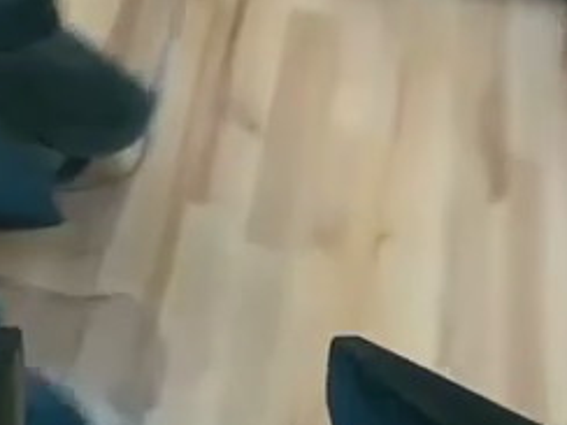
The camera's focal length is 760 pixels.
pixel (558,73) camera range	66 centimetres
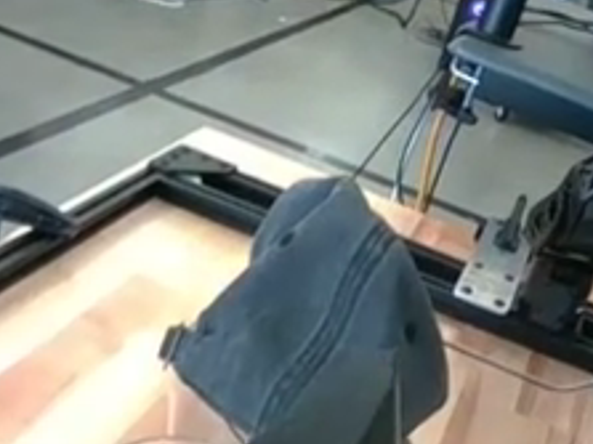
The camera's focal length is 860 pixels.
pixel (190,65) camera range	370 centimetres
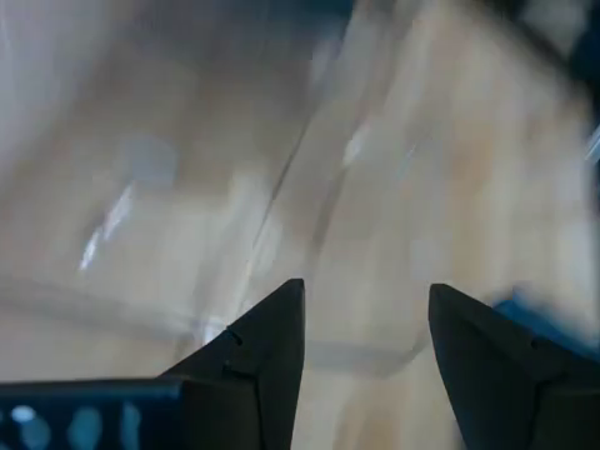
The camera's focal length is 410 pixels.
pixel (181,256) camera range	23 centimetres
